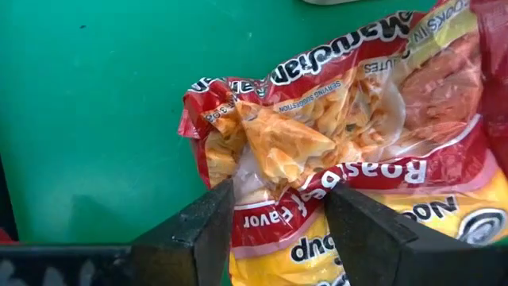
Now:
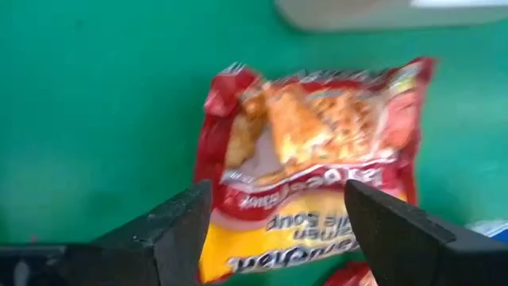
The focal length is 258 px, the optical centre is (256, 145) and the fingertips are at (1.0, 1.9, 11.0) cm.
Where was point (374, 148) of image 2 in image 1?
[394, 138]
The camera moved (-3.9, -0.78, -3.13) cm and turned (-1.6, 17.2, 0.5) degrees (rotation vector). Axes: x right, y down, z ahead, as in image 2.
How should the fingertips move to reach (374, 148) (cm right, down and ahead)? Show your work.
Match in image 1: (394, 138)
Lens distortion: small
With the camera's turn undone = (394, 138) rotated by (1.6, -17.2, -0.5) degrees = (306, 131)
Disparity in x = 306 − 374 = -68 px
Pixels from centre = 306 − 256 = 50 px
Depth = (focal length × move right − pixels from centre × move ahead) / disparity = (258 × (-3.9) − 50 × (-3.13)) / (-68) = (-1006.2 − (-156.5)) / (-68) = -849.7 / (-68) = 12.5 cm
Right of the camera = (x − centre x) × depth / focal length = (374 − 256) × 12.5 / 258 = 5.7 cm
Down from the camera = (y − centre y) × depth / focal length = (148 − 145) × 12.5 / 258 = 0.1 cm
From the fingertips = (right, down, depth) − fingertips = (5.7, 0.1, 12.5) − (1.0, 1.9, 11.0) = (4.7, -1.8, 1.5) cm
Would closing now pinch that exact spot? no
